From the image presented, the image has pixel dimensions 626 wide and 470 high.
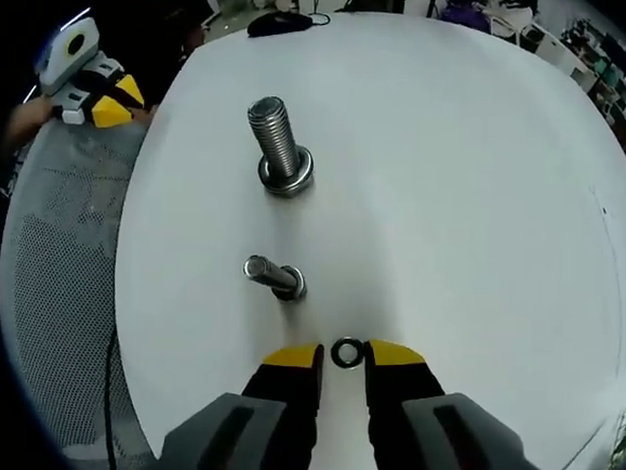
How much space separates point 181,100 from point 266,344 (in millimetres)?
309

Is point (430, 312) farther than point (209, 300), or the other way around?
point (209, 300)

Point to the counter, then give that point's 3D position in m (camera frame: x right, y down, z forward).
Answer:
[461, 200], at (0.106, -0.026, 0.139)

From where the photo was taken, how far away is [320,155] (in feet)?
0.536

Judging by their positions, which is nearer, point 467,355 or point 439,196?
point 467,355

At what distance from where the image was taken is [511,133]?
0.154 m

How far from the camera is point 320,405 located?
0.359 ft

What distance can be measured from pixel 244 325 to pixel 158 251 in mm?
99

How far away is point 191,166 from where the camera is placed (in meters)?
0.180

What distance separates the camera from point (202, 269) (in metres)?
0.147

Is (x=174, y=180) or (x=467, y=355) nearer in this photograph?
(x=467, y=355)

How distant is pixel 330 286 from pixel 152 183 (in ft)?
0.646

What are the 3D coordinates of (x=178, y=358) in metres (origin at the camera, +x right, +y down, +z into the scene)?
(-0.100, 0.088, 0.128)

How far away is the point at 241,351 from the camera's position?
0.126 meters

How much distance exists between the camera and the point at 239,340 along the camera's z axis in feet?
0.421

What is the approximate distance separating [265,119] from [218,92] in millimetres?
192

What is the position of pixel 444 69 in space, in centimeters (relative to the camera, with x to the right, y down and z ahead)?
(15.8, -21.0, 19.4)

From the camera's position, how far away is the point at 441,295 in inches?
4.77
